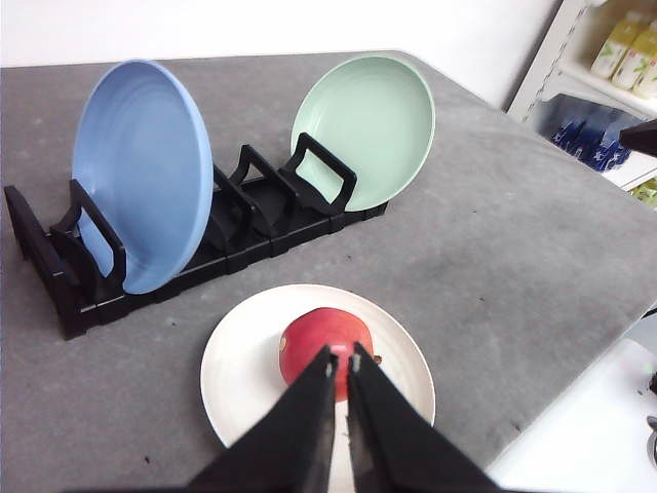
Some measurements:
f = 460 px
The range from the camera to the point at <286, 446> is 77 millimetres.
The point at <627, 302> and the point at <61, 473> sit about 663 millimetres from each other.
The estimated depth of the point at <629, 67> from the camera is 1485 millimetres.
